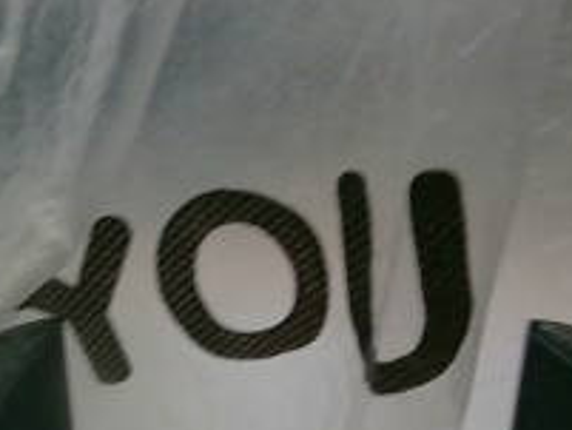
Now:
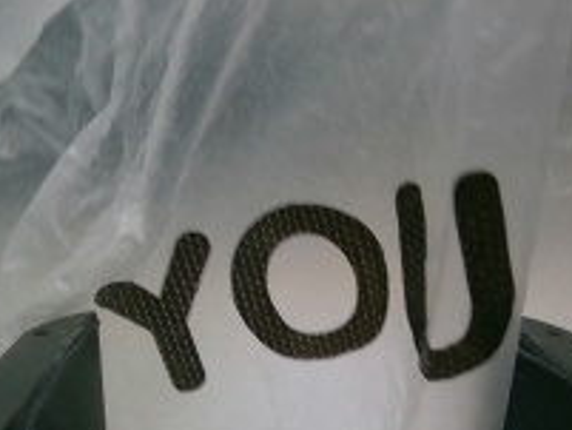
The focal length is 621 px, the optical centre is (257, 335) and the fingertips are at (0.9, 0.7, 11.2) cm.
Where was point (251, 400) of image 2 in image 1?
[181, 397]
